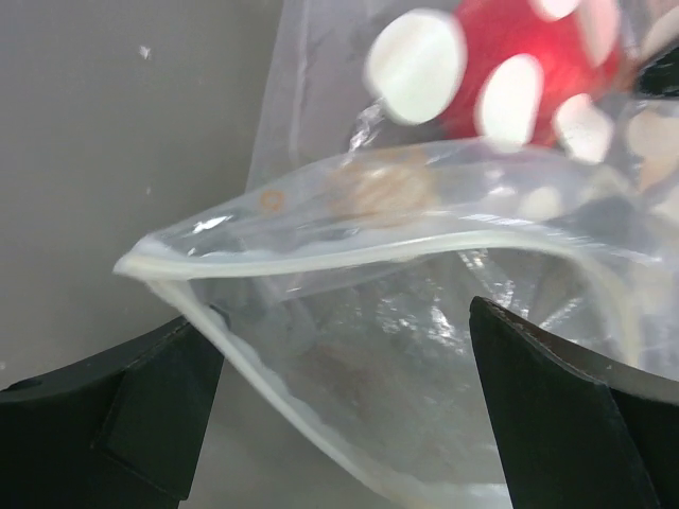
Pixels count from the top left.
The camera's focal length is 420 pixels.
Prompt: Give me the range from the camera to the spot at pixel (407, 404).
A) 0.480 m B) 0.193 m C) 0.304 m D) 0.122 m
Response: B

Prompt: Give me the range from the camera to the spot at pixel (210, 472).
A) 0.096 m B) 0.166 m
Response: B

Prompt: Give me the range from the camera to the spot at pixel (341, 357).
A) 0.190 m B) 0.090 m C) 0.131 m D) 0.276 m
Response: A

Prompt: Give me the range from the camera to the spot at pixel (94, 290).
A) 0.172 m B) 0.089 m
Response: A

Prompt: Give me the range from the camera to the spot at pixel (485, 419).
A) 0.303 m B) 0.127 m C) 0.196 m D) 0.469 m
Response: C

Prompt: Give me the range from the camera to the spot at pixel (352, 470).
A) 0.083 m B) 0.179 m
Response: B

